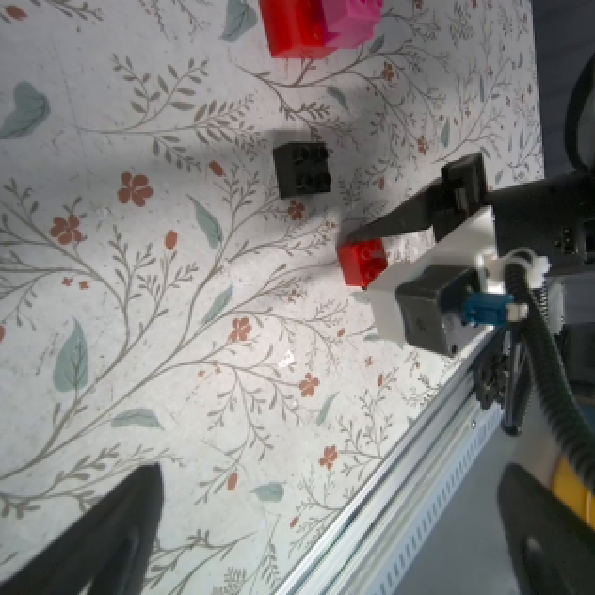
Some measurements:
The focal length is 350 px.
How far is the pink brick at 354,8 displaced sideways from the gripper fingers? right 18 millimeters
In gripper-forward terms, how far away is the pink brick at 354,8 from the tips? 191 millimeters
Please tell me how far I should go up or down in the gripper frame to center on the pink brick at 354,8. up 132 millimeters
